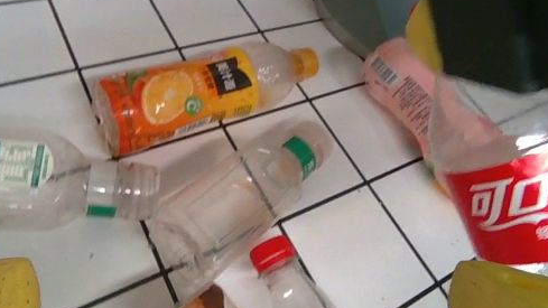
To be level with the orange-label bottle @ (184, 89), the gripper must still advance 25.0 centimeters.
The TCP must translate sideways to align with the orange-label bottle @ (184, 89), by 4.4 centimeters to the left.
